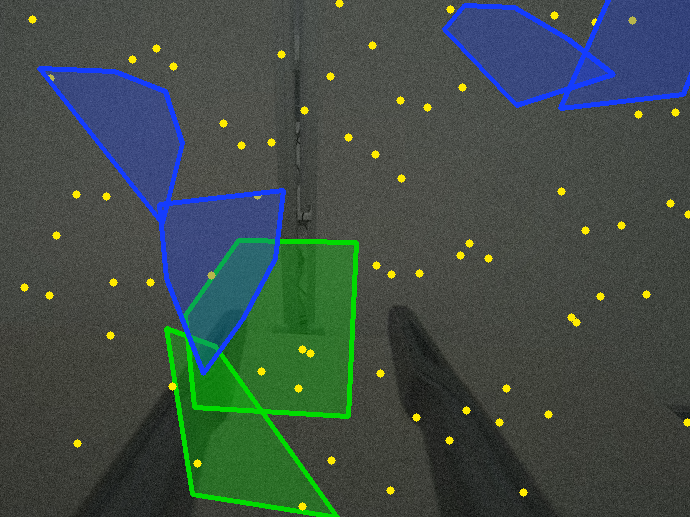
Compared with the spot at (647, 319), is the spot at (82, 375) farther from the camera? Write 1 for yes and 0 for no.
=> 0
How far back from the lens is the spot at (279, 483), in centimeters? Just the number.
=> 23.8
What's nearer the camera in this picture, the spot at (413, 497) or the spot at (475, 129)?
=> spot at (413, 497)
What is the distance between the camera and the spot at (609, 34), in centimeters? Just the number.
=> 61.6
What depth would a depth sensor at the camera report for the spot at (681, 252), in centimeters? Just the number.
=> 70.1
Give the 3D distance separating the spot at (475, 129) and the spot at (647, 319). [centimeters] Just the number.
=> 52.1
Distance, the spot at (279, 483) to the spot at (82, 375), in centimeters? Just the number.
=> 25.3
